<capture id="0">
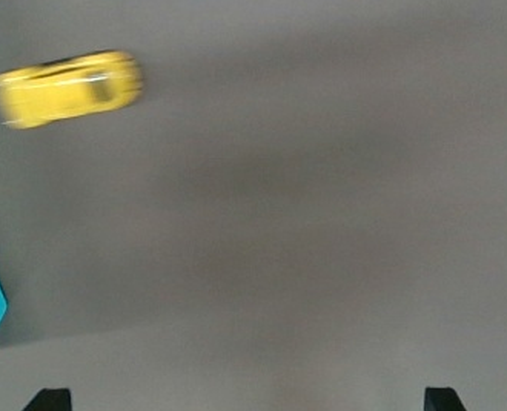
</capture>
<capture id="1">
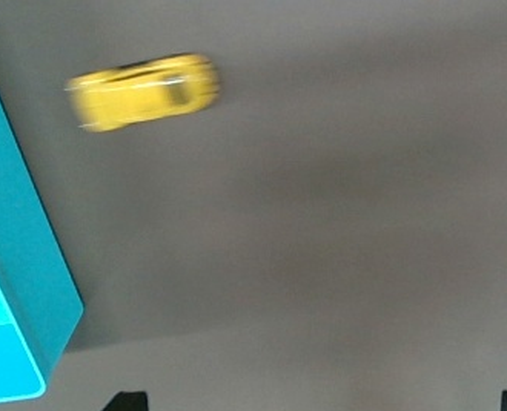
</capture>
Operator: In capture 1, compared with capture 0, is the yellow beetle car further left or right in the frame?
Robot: Right.
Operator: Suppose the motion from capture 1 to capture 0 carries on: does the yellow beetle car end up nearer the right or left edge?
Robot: Left.
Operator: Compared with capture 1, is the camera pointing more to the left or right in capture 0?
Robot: Right.
